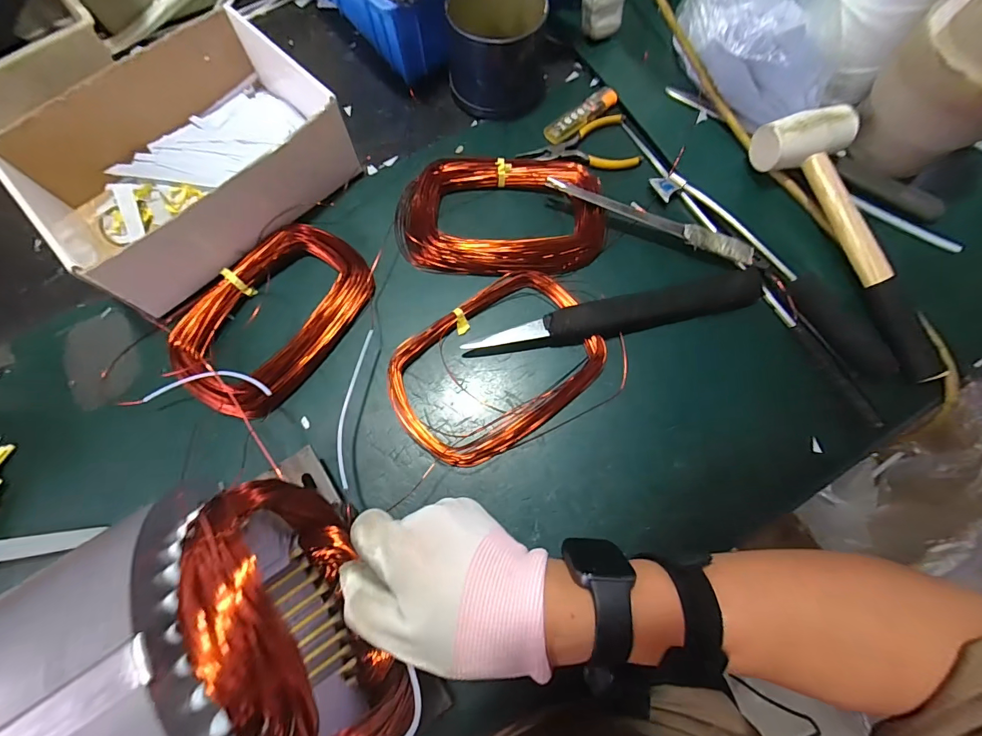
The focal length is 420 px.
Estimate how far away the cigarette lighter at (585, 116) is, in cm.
43.5
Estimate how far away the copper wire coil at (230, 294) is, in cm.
36.2
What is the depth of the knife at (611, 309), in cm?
36.5
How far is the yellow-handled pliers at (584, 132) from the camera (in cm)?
42.9
